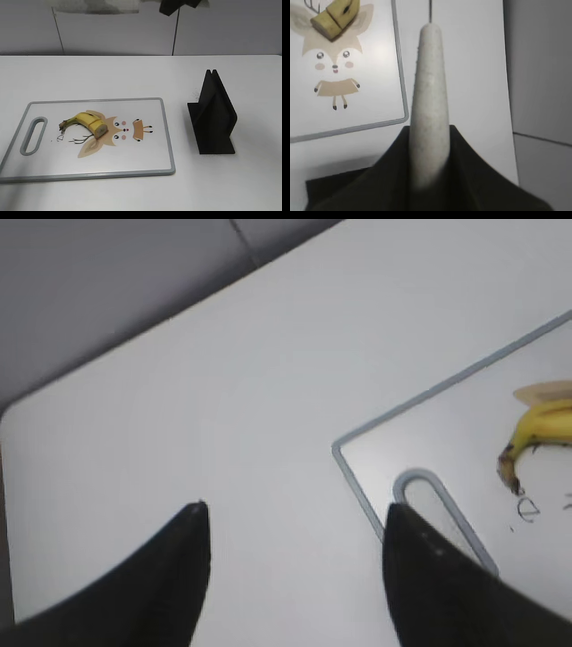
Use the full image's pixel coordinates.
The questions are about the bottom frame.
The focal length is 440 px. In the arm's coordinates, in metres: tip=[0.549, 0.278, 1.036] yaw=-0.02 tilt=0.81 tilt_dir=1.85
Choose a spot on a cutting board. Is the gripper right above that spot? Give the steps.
Cutting board: pixel (375, 456)
Spot straight below the gripper: (388, 588)
Offset right in the picture: about -0.001 m
Offset up in the picture: about 0.110 m
Picture right, in the arm's axes = (cos(yaw), sin(yaw)) = (cos(-0.02), sin(-0.02)) = (1.000, -0.020)
Picture up, in the arm's axes = (-sin(yaw), cos(yaw)) = (0.020, 1.000)
Move = offset right * picture right + offset up * picture up = -0.001 * (1.000, -0.020) + 0.110 * (0.020, 1.000) = (0.001, 0.110) m
New position = tip + move = (0.549, 0.278) + (0.001, 0.110) = (0.550, 0.388) m
Distance to move = sqrt(0.001^2 + 0.110^2) = 0.110 m
Lined up (within 0.02 m)? 0.110 >= 0.02, so no
